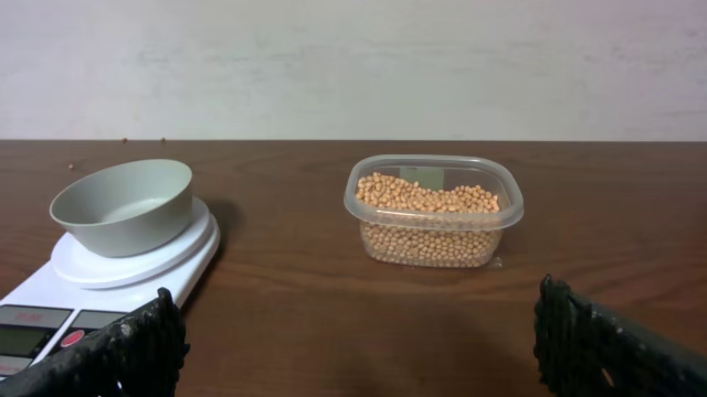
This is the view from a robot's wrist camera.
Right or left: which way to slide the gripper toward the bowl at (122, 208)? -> left
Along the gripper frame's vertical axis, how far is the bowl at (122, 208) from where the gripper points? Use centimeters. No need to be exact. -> down by 10
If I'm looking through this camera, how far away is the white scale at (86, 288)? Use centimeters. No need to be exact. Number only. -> 31
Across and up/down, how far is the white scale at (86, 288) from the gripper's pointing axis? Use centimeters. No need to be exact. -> left by 23, down by 13
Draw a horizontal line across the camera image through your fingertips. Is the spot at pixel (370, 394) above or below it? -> below
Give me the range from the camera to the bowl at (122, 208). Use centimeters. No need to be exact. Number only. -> 38
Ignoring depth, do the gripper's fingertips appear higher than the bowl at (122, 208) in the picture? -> no
